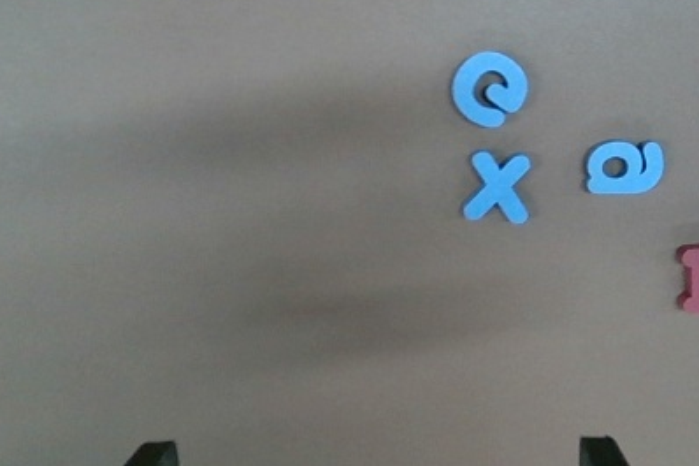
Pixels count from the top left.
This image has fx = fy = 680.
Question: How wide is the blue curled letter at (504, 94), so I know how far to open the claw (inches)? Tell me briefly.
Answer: roughly 1.3 inches

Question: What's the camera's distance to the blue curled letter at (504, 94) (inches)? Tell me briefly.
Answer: About 11.8 inches.

